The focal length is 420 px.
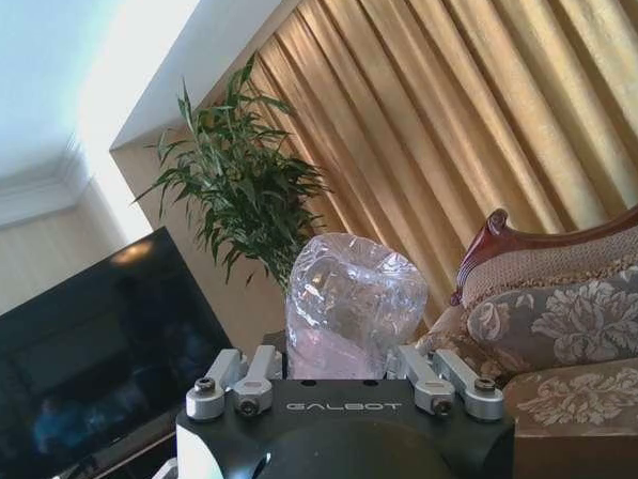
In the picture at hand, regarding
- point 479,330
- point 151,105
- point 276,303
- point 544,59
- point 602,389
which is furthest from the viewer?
point 276,303

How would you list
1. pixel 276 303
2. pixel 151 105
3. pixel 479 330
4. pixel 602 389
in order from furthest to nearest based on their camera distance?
pixel 276 303 → pixel 151 105 → pixel 479 330 → pixel 602 389

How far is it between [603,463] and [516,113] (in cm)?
181.2

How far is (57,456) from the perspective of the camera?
2.02m

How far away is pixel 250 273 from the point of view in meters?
2.99

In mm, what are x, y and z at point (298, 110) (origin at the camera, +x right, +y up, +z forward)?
(-127, 801, 2613)

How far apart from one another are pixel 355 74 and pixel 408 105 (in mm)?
357

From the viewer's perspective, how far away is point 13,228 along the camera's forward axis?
9.498 feet

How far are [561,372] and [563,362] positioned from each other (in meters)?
0.04

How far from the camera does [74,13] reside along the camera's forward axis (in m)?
1.77

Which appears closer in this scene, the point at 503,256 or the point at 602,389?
the point at 602,389

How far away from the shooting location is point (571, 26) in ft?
5.62

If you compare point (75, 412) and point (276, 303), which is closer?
point (75, 412)

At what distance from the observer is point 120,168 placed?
2.62 metres

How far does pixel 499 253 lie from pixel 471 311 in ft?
0.89

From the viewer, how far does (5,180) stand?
2719mm

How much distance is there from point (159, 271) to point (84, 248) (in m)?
1.22

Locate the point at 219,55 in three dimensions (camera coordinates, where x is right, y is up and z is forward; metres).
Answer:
(-0.552, 1.025, 2.320)

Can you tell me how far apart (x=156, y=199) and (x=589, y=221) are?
240.5 centimetres

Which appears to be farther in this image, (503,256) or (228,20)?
(228,20)

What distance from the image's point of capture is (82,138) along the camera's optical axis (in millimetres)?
2706

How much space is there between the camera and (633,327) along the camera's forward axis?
1.17 m

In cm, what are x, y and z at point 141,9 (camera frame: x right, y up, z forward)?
(-83.4, 108.4, 195.2)
